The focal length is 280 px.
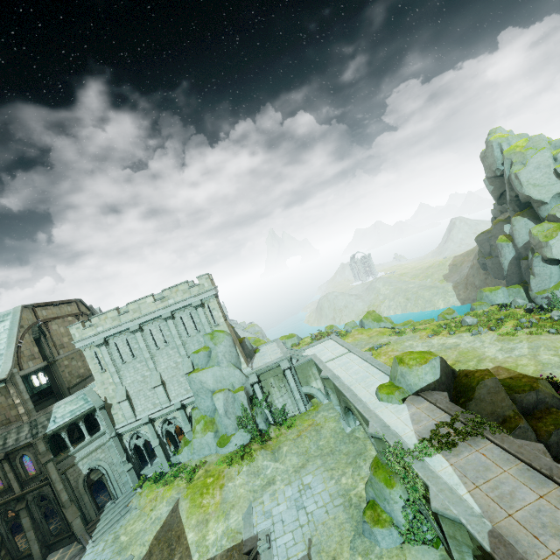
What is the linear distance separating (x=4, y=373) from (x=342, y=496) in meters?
28.0

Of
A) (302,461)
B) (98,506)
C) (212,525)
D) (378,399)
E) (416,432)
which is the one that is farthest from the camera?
(98,506)

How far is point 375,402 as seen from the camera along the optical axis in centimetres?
1800

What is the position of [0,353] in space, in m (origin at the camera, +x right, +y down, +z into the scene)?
(-24.57, 6.50, 24.61)

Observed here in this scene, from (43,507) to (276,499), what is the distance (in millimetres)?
19476

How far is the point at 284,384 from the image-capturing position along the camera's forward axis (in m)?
29.0

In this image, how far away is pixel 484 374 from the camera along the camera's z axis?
53.5 ft

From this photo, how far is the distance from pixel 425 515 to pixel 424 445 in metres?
3.30

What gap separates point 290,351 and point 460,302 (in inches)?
1909

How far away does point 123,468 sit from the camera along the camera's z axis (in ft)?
86.0

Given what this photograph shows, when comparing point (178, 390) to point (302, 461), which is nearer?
point (302, 461)

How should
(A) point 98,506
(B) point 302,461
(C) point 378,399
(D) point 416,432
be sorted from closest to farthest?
(D) point 416,432
(C) point 378,399
(B) point 302,461
(A) point 98,506

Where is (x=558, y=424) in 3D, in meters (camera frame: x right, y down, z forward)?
(14.85, 7.72, 14.92)

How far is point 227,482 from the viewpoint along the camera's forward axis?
22.1 meters

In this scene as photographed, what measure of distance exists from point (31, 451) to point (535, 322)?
47.4 m

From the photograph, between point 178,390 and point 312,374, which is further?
point 312,374

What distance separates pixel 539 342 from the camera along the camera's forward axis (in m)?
25.5

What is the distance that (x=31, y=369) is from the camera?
25438mm

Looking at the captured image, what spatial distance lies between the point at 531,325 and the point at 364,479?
23826 mm

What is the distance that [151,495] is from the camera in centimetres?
2500

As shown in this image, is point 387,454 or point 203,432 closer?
point 387,454

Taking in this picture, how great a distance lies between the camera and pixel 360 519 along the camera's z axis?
52.2 ft

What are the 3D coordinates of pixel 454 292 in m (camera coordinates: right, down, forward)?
(39.61, 2.88, 63.53)
